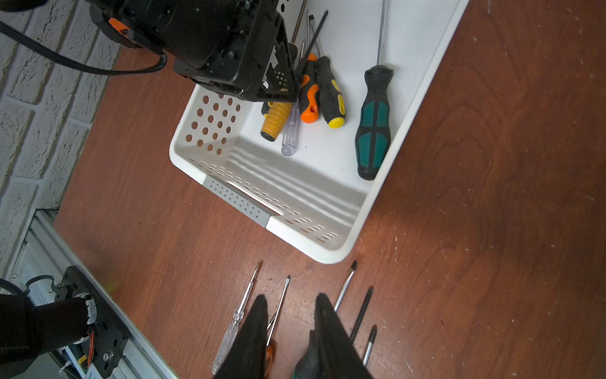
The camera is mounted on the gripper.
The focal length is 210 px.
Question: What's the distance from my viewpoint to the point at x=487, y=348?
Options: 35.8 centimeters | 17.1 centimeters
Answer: 17.1 centimeters

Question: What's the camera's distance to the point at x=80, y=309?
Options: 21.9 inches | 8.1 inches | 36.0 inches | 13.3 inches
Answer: 13.3 inches

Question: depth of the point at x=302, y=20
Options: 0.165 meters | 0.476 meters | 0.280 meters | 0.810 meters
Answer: 0.280 meters

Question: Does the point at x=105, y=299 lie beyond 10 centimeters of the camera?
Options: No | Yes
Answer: Yes

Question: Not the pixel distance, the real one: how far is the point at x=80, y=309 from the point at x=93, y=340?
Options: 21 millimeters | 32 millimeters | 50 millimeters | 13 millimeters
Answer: 50 millimeters

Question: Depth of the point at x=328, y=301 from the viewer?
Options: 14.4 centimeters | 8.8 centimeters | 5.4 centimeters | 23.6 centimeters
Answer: 8.8 centimeters

